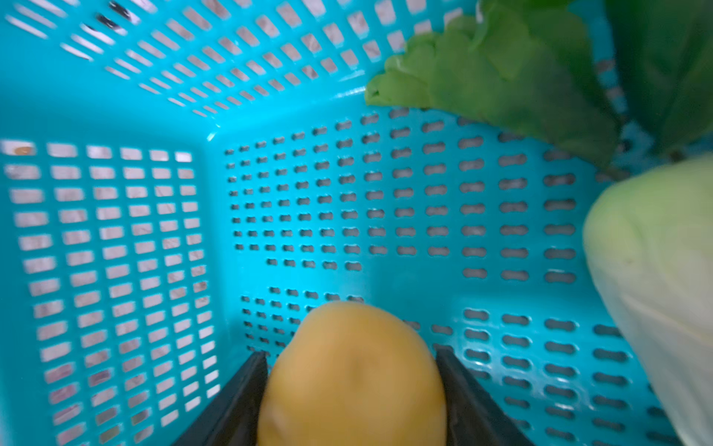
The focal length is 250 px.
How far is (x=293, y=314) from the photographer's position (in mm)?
166

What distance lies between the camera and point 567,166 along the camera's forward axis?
0.312 ft

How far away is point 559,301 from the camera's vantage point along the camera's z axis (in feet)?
0.33

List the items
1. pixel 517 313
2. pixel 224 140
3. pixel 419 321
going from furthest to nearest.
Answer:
pixel 224 140 → pixel 419 321 → pixel 517 313

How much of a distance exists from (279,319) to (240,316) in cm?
3.6

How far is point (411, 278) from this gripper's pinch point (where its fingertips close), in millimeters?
51

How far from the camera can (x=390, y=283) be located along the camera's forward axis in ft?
0.44

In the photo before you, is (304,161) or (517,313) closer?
(517,313)

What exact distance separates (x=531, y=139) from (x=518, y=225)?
3.2 cm

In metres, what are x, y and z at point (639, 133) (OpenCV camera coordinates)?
(0.098, -0.028, 0.085)

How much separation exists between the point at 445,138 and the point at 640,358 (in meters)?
0.09

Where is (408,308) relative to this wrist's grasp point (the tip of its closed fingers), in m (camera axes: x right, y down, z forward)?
(0.031, -0.008, 0.036)

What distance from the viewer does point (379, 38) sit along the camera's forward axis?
0.10m

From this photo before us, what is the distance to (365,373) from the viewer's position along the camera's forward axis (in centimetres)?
7.5

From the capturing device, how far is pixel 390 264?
0.13m

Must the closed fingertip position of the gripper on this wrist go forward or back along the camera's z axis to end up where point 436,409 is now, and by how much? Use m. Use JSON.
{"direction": "back", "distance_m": 0.019}

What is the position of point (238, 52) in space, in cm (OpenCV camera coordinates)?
(-5.3, -7.4, 11.8)

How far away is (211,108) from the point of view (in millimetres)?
157

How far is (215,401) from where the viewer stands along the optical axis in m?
0.07

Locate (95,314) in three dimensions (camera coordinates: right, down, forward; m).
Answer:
(-0.142, 0.049, 0.138)

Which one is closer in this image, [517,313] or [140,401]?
[517,313]

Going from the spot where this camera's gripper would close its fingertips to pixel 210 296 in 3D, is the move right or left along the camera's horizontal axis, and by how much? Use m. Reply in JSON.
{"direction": "left", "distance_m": 0.101}

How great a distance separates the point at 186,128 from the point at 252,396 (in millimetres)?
159

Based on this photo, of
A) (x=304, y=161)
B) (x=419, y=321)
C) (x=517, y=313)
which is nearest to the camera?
(x=517, y=313)

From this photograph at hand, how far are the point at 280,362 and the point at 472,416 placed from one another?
0.06 m

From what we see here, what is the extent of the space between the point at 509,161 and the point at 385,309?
0.09 metres
